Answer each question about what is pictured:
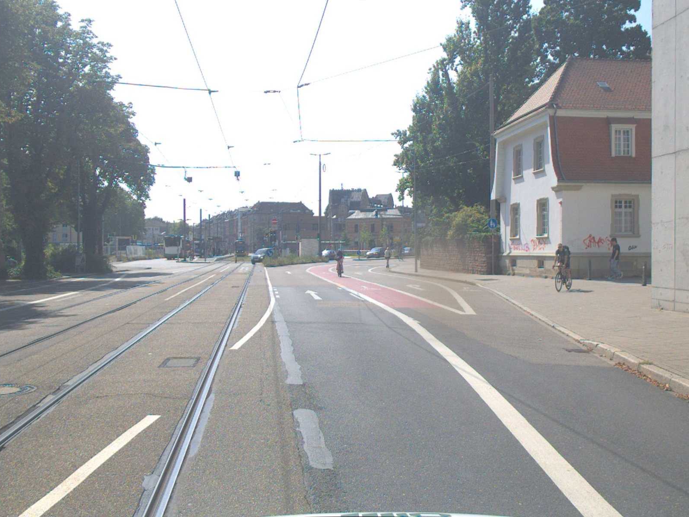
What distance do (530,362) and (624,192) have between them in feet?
85.1

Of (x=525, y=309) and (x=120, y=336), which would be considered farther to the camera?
(x=525, y=309)

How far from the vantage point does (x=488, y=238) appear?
41.6 meters

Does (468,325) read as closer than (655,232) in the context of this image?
Yes

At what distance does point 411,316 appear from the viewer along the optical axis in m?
16.5

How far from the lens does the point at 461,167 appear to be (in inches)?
2133

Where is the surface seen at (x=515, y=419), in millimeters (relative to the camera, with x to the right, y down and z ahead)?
(1637, 1466, 6633)

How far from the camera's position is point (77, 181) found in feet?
158

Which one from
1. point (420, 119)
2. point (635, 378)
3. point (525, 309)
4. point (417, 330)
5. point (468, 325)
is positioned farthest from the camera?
point (420, 119)

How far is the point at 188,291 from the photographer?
23.8 m

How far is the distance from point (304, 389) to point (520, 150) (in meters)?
33.7

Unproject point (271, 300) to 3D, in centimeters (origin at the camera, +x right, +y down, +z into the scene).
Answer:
(-212, 115, 2035)

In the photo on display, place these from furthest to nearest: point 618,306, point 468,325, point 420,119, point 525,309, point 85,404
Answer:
point 420,119 → point 525,309 → point 618,306 → point 468,325 → point 85,404

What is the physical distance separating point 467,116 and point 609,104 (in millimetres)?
19041

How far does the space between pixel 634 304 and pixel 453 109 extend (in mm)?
36655

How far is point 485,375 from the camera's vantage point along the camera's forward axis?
8.90m

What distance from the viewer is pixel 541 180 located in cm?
3554

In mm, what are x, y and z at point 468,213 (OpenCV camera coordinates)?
(8364, -2904, 46641)

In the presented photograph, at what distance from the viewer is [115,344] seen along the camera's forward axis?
1093 centimetres

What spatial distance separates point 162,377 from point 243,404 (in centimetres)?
168

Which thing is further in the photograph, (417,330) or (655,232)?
(655,232)

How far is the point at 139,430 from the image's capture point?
584 centimetres

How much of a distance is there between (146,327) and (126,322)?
949 mm
